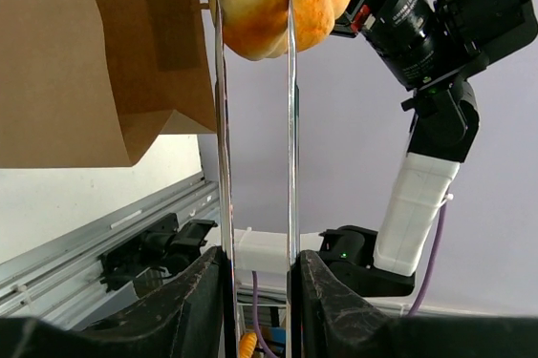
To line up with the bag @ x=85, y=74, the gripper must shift left.
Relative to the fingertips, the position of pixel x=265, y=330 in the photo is lower.
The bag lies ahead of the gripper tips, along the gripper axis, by 3.9 in.
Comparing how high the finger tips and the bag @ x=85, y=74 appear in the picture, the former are lower.
